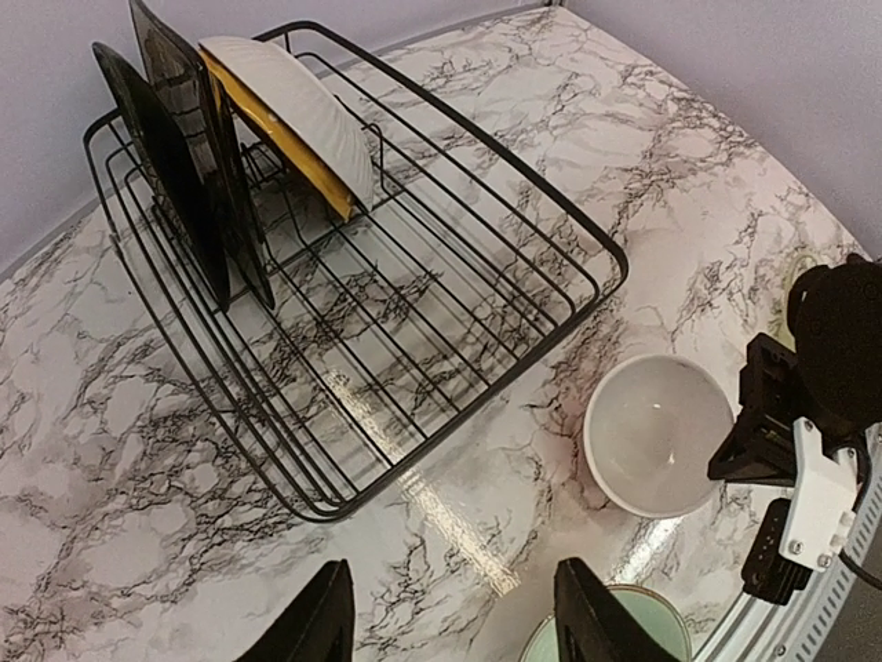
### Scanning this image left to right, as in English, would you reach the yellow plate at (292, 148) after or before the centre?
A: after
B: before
B: before

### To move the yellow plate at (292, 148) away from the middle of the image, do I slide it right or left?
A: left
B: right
A: left

